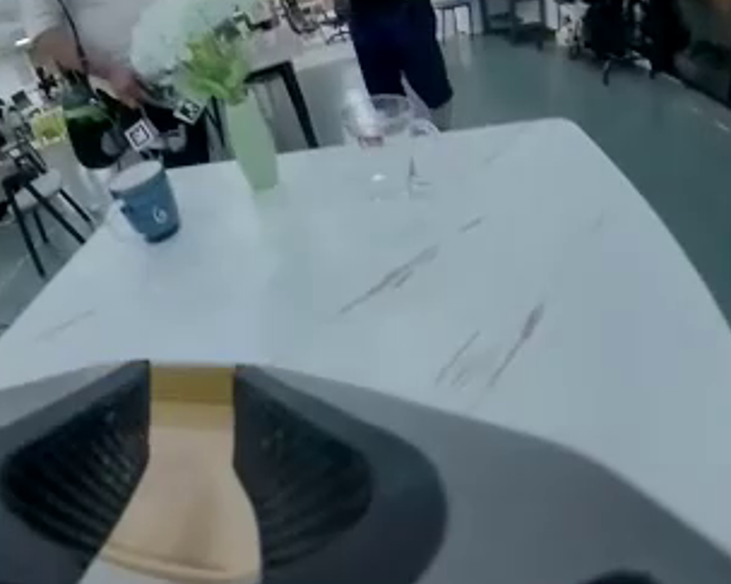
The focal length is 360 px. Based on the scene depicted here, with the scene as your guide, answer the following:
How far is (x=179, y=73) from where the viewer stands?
29.7 centimetres

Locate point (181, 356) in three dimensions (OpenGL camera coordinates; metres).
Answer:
(-0.152, -0.063, -0.294)

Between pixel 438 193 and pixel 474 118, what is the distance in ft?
6.786

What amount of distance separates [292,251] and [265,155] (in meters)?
0.160

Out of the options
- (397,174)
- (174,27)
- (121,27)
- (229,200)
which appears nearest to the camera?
(174,27)

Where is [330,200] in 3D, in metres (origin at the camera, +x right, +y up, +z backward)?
(-0.038, 0.108, -0.439)

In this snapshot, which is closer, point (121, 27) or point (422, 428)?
point (422, 428)

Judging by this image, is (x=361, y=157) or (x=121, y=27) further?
(x=121, y=27)

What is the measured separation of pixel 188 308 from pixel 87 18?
0.921m

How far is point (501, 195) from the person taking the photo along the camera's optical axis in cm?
40.7

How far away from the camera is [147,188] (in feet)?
1.151

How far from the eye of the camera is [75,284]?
14.22 inches

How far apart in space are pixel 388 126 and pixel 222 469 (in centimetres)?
32.8

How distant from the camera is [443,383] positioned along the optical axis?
0.899ft

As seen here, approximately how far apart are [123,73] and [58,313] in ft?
2.414

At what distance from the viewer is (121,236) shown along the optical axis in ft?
1.403

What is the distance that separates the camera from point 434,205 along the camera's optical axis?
410 millimetres

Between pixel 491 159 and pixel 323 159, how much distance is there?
225 mm

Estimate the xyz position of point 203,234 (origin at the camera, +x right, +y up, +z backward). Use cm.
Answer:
(-19.6, 6.7, -41.6)

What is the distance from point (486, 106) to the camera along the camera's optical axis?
2262 millimetres

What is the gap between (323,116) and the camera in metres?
2.485

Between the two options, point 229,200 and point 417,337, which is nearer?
point 417,337

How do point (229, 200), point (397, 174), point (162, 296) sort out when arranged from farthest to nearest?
point (229, 200), point (397, 174), point (162, 296)
